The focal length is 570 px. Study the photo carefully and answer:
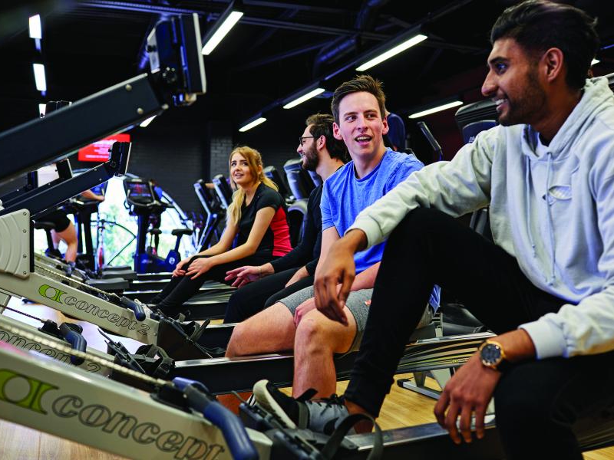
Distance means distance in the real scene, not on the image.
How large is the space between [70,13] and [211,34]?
9.28 ft

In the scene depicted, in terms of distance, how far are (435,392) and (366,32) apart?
7175 millimetres

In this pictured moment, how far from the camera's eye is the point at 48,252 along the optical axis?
665 centimetres

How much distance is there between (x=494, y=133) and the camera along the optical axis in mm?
1482

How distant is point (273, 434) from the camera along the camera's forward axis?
1139 mm

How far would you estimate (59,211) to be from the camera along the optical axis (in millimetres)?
6260

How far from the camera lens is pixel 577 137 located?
3.95ft

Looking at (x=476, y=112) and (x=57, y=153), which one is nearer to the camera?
(x=57, y=153)

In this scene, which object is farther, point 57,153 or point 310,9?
point 310,9

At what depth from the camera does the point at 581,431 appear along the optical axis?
116 cm

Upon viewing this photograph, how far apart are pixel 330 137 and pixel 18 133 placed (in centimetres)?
207

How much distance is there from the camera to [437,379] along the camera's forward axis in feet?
8.22

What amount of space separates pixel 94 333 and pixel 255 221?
147 centimetres

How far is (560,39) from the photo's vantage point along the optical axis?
1241mm

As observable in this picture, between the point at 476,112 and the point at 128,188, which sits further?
the point at 128,188

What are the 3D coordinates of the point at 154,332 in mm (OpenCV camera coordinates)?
(-757, 509, 2835)

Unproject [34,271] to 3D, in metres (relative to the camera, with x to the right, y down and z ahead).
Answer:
(-1.34, 0.20, 2.82)

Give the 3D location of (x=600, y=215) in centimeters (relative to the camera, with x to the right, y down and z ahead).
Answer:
(56, -3, 107)

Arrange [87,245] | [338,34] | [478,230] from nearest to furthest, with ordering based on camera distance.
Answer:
[478,230] → [87,245] → [338,34]

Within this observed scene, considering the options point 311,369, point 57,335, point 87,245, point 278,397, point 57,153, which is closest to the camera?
point 57,153

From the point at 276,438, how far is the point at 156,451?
23 centimetres

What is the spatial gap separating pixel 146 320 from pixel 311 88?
309 inches

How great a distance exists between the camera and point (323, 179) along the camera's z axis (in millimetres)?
3198
